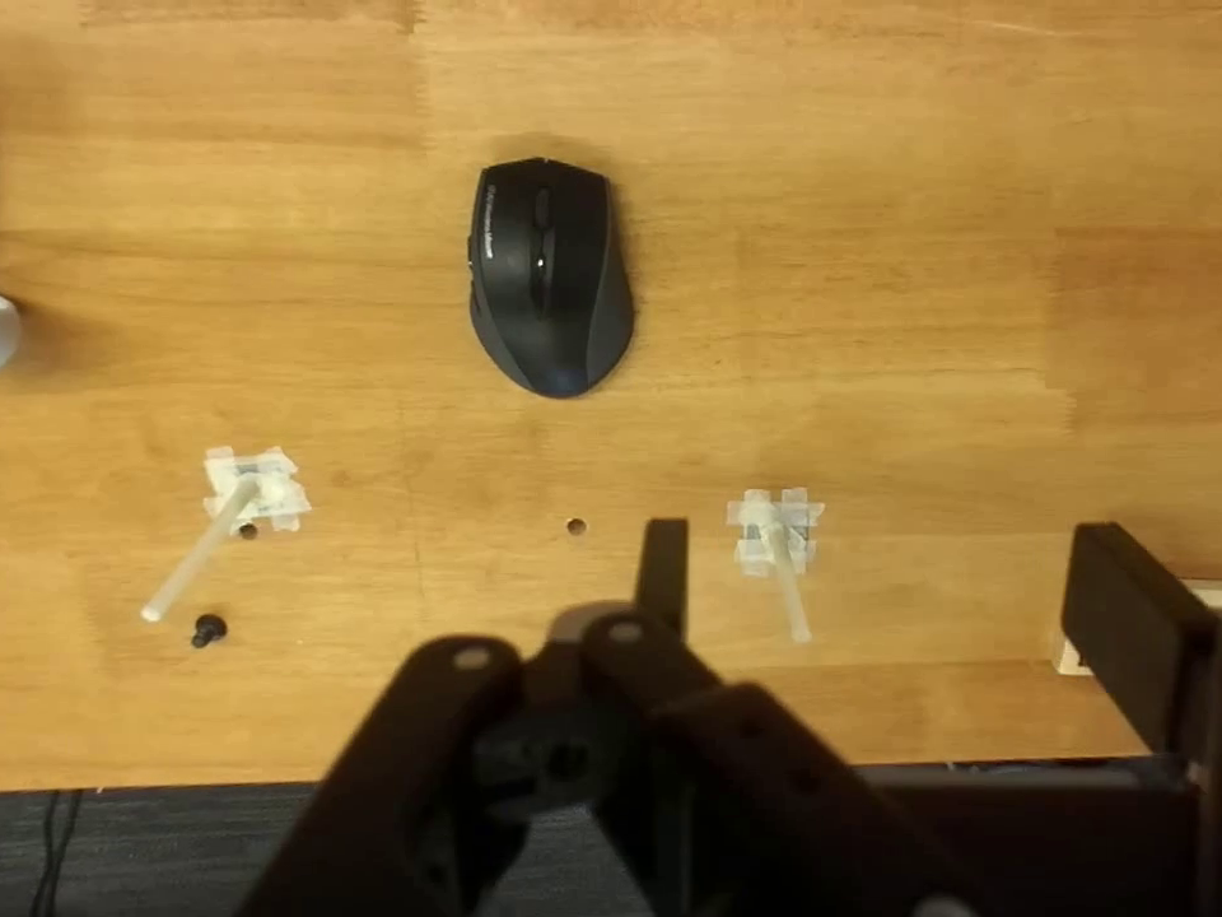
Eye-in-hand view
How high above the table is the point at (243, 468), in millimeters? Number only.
0

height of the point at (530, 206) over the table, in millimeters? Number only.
37

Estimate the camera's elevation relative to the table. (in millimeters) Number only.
425

